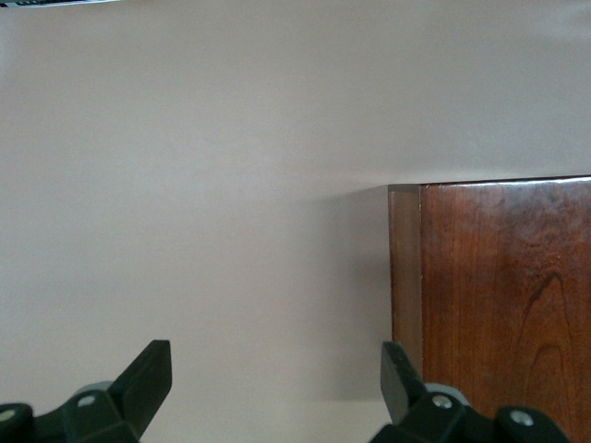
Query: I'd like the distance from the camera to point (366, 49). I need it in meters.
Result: 0.608 m
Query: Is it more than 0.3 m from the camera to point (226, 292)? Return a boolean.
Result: True
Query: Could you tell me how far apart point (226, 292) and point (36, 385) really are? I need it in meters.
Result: 0.442 m
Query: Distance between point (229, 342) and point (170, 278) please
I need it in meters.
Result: 0.166 m
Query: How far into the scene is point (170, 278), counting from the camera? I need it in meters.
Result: 0.674 m
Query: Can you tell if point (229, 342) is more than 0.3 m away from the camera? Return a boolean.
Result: True
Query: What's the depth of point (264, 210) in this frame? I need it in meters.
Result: 0.649 m
